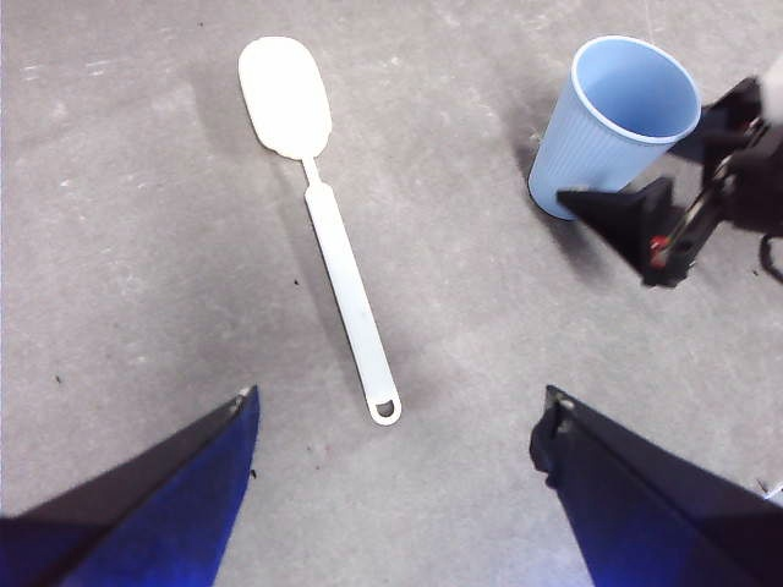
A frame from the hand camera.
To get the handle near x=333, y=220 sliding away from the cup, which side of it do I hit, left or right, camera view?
Right
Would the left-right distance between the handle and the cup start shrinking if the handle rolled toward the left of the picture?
No
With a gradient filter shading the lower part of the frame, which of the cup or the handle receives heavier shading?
The handle
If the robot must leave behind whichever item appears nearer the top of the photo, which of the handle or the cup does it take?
The handle
